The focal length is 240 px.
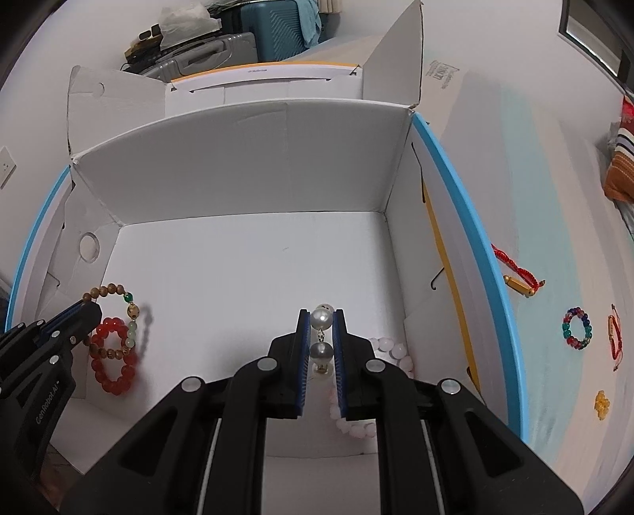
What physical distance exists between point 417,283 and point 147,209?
0.28m

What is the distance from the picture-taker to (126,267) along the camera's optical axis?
20.8 cm

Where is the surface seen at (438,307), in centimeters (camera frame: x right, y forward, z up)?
(6.8, 13.4, -2.9)

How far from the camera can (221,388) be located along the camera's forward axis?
0.07 metres

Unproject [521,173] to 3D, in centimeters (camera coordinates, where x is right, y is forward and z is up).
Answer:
(37.8, 33.2, 16.3)

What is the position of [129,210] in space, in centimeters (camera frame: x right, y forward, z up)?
(-22.8, 21.5, 5.6)

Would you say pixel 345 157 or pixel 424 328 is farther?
pixel 345 157

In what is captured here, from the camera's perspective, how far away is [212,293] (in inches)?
7.84

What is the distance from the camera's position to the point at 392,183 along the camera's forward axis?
0.694ft

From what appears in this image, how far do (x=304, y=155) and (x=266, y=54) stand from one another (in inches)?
31.32

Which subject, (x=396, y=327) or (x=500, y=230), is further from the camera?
(x=500, y=230)

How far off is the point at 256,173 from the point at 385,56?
203 mm

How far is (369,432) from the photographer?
14.5 cm

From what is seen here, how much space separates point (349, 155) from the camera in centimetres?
18.7

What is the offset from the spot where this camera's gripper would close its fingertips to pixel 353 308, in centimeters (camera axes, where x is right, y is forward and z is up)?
(2.3, 6.7, -0.5)

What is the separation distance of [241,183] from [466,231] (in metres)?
0.19

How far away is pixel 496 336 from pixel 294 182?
19.3cm

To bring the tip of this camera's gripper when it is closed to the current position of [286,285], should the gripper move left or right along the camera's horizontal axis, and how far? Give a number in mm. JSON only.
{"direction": "left", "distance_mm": 33}

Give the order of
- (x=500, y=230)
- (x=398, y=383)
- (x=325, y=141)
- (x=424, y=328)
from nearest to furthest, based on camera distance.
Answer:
(x=398, y=383), (x=424, y=328), (x=325, y=141), (x=500, y=230)

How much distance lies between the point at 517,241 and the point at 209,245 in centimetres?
36.3

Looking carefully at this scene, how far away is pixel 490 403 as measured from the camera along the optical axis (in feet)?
0.24

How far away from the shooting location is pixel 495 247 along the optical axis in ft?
0.77

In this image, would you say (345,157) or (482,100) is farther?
(482,100)

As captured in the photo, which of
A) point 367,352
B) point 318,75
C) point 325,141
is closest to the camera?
point 367,352

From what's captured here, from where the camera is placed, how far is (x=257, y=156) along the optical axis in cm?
18.4

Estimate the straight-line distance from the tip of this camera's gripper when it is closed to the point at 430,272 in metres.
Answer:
0.07

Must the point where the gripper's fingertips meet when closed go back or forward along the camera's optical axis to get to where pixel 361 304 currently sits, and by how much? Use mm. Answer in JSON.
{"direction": "forward", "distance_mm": 70}
